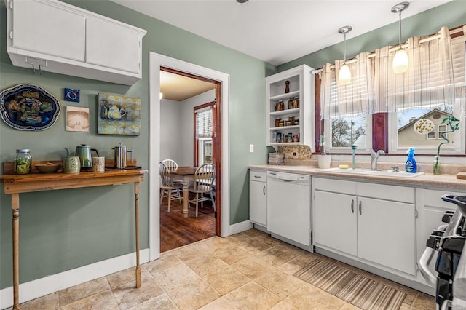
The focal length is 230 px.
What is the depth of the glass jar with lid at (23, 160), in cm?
167.7
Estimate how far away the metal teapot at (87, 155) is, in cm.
190.9
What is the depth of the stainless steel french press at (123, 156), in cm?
205.7
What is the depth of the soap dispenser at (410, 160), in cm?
230.1
